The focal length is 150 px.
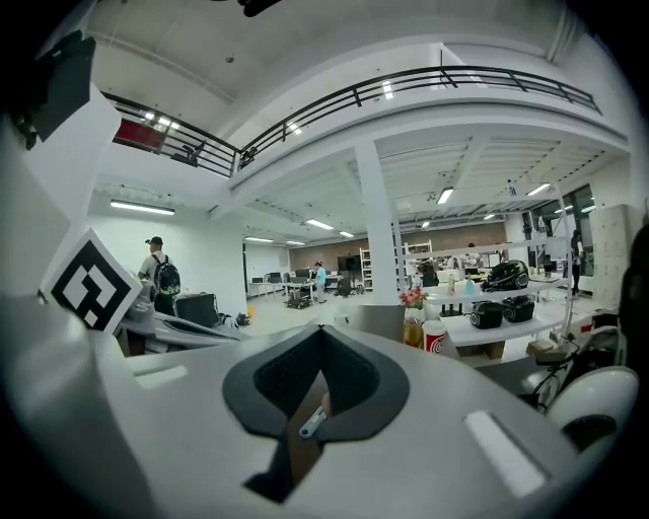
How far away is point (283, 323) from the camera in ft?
11.21

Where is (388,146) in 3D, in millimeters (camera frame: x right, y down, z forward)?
(685, -1142, 1331)

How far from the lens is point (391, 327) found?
28.49 inches

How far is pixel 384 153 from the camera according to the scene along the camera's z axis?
1600mm

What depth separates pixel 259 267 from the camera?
571.3 centimetres

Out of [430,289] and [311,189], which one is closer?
[430,289]

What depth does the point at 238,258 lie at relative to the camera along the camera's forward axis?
3.77 m

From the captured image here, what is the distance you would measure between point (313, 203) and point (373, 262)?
8.520 feet

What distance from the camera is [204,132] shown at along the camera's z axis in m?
2.06

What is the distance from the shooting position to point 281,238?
5488mm

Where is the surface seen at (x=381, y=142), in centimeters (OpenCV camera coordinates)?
(58.5, -113.3, 127.4)

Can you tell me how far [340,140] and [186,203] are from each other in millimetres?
3206

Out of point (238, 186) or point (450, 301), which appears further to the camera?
point (238, 186)

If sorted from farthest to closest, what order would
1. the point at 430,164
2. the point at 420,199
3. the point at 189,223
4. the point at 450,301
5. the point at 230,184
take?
the point at 420,199
the point at 189,223
the point at 230,184
the point at 430,164
the point at 450,301

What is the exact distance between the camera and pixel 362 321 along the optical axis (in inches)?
34.07

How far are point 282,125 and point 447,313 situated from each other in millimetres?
4899

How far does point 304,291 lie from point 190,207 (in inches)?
171.71

